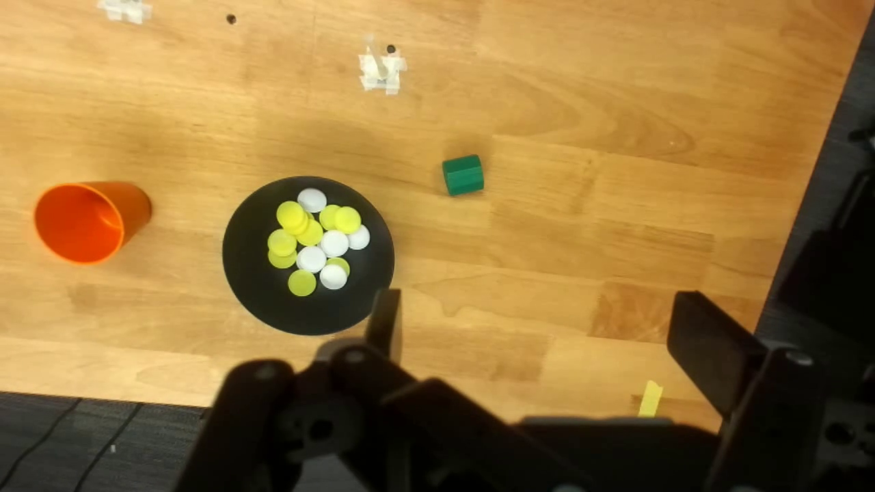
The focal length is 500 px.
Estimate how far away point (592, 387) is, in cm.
65.6
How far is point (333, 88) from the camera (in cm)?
52.3
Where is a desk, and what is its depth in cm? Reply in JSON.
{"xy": [614, 231], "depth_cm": 59.8}
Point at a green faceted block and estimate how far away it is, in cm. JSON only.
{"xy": [463, 175], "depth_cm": 52.3}
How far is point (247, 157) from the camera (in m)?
0.536
